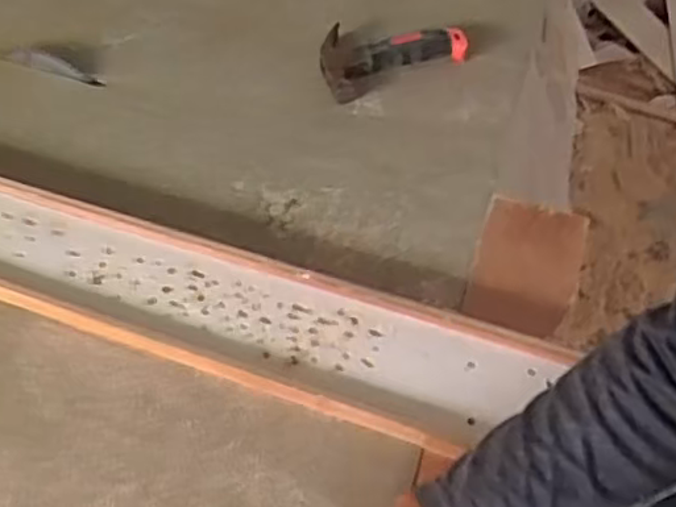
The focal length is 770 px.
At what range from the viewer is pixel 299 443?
2.077 ft

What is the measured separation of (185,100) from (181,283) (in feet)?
0.798

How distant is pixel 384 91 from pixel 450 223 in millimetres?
180

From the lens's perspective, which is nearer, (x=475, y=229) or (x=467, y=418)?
(x=467, y=418)

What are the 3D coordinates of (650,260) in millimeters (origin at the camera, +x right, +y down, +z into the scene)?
(588, 13, 1596)

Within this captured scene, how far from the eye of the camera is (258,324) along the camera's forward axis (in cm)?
66.5

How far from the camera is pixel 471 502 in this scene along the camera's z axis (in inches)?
18.94

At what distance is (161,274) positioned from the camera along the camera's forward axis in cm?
69.0

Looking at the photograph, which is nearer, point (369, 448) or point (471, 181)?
point (369, 448)

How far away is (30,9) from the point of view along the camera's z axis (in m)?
0.981

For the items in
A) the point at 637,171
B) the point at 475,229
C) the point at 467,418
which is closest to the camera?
the point at 467,418

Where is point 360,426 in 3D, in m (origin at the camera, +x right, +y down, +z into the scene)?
(0.016, 0.141, 0.639)

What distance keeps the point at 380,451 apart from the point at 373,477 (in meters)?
0.023

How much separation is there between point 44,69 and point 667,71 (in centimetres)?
140.3

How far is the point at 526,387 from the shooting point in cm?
65.0

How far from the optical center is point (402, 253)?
0.732 meters

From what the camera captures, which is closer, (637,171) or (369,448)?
(369,448)

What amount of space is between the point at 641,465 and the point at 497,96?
0.444m

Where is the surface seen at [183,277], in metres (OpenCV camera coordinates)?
(-0.142, 0.022, 0.691)

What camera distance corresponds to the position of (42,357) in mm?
652

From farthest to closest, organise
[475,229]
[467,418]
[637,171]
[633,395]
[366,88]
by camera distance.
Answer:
[637,171] > [366,88] > [475,229] > [467,418] > [633,395]

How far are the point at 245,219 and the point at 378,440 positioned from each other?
246 millimetres

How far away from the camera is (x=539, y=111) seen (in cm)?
122.1
